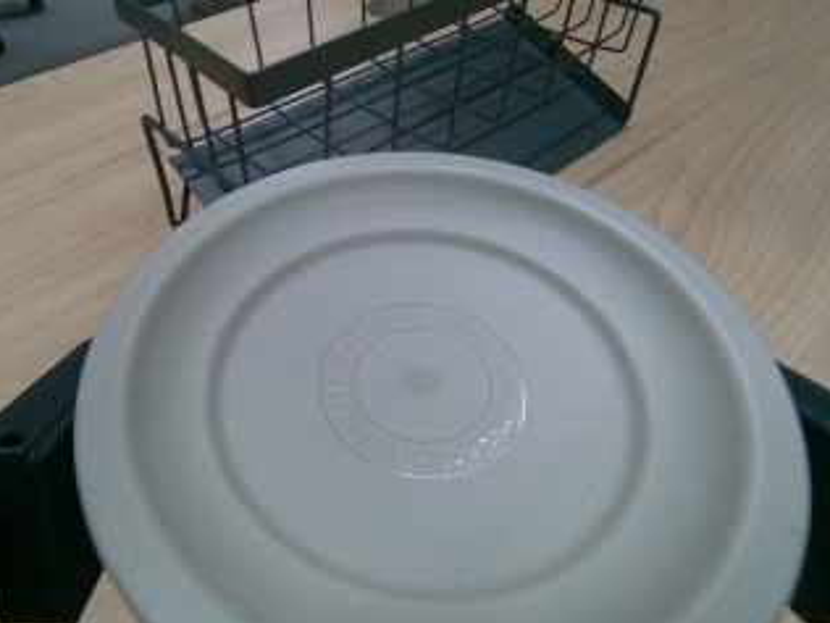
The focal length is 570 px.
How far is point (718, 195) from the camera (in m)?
0.267
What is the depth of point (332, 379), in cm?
7.6
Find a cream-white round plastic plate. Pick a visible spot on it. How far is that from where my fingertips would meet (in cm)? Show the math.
Where the fingertips would meet: pixel (390, 348), depth ≈ 11.2 cm
Cream-white round plastic plate: pixel (437, 424), depth ≈ 7.3 cm
Forward = object depth − fingertip depth = 7.3 − 11.2 = -3.9 cm
Right of the fingertips ≈ 0.2 cm
Down from the fingertips ≈ 0.7 cm
Straight-line distance = √(forward² + right² + down²) = √((-3.9)² + 0.2² + 0.7²) = 4.0 cm
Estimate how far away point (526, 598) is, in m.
0.059
